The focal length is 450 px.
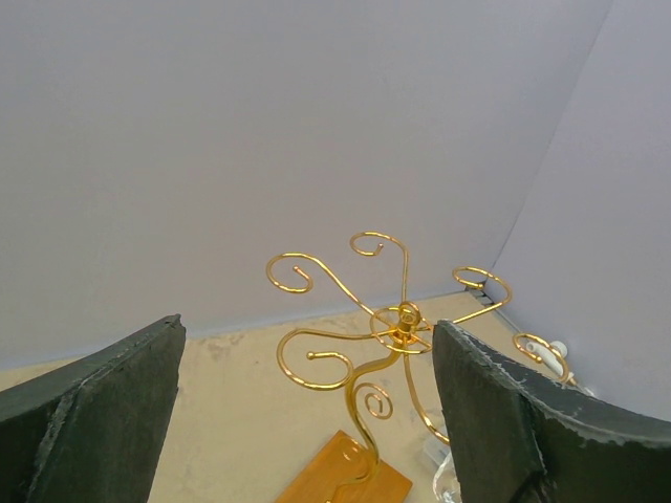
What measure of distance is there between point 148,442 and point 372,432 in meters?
0.598

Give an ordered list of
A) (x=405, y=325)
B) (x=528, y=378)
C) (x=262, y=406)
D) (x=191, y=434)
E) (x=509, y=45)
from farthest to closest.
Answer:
(x=509, y=45) > (x=262, y=406) > (x=191, y=434) > (x=405, y=325) > (x=528, y=378)

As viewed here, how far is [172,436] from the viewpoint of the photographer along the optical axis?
0.598 metres

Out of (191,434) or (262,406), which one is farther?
(262,406)

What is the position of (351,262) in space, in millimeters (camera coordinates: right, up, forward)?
(30, -21, 844)

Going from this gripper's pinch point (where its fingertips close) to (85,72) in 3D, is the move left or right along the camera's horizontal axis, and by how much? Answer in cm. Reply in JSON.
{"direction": "left", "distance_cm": 26.7}

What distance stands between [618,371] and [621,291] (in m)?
0.149

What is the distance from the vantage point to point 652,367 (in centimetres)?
76.5

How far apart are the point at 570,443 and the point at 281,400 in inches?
25.87

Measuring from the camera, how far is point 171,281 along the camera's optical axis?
693mm

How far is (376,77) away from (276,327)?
17.91 inches

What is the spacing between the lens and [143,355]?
113 mm

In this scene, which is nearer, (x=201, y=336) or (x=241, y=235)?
(x=241, y=235)

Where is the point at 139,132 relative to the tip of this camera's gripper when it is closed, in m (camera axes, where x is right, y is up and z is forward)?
(-0.233, 0.172, 0.404)

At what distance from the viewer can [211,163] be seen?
2.016 ft

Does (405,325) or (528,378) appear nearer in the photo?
(528,378)

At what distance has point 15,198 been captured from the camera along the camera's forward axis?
21.03 inches

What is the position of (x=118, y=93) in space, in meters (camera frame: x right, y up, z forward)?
(-0.251, 0.182, 0.517)

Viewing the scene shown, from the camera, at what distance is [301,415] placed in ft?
2.182

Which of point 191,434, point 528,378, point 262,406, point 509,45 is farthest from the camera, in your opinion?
point 509,45

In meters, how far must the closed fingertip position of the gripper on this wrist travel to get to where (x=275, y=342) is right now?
0.657

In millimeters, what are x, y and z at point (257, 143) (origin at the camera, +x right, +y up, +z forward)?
(-109, 150, 625)

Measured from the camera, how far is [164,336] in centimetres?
12.7

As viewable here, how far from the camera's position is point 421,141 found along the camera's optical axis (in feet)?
2.470

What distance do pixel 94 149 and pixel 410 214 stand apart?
0.526m

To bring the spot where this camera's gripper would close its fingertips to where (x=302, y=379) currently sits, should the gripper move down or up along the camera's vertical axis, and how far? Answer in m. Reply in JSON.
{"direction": "down", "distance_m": 0.173}

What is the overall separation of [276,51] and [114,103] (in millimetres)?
204
